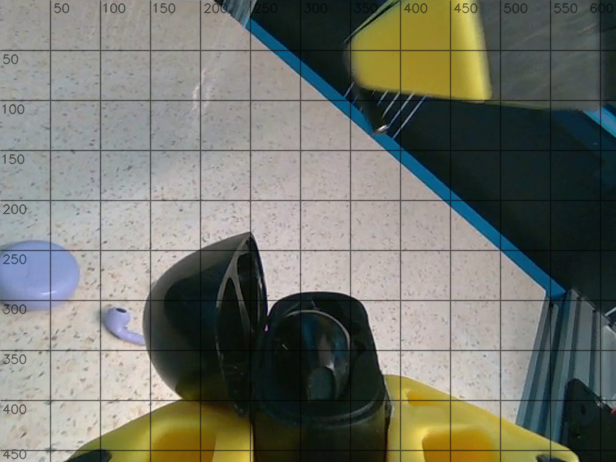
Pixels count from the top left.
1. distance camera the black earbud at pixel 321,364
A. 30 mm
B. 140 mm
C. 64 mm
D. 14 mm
C.
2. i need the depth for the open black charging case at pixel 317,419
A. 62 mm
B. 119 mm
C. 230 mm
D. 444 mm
A.
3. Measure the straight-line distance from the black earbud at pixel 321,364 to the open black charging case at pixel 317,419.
7 mm
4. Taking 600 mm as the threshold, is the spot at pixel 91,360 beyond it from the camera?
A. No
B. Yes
A.
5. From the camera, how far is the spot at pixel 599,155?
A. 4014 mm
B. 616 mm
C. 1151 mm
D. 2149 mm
B.
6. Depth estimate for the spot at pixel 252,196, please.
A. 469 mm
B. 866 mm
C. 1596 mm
A.
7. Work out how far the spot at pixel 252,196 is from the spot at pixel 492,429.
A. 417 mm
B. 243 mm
A.
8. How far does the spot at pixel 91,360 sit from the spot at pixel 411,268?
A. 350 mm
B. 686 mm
A.
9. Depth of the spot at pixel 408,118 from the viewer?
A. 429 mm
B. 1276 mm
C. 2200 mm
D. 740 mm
D.
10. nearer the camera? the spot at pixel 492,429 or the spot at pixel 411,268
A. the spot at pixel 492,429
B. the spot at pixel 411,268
A.
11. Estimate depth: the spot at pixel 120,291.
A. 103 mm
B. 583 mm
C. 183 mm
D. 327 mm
D.
